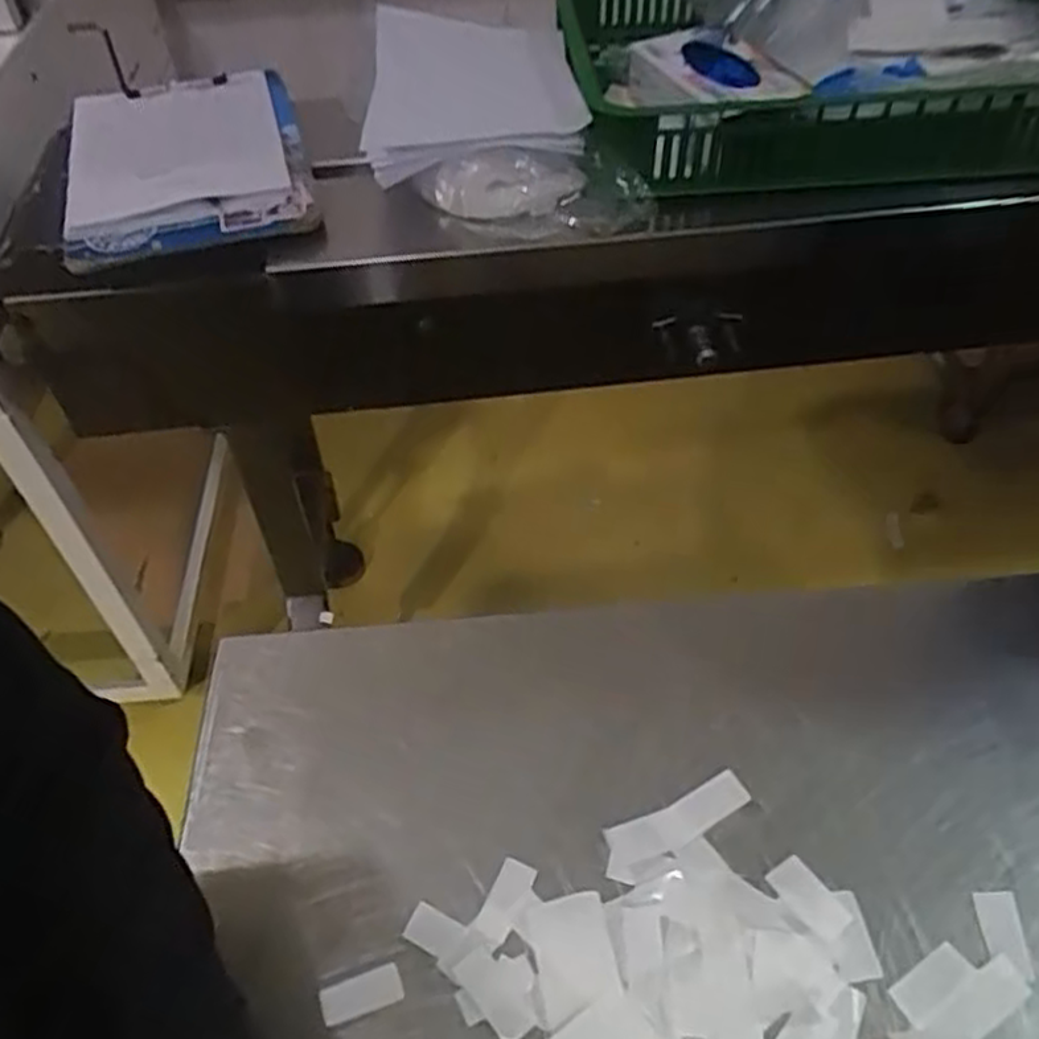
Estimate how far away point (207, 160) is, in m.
0.912
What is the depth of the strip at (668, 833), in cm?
51.7
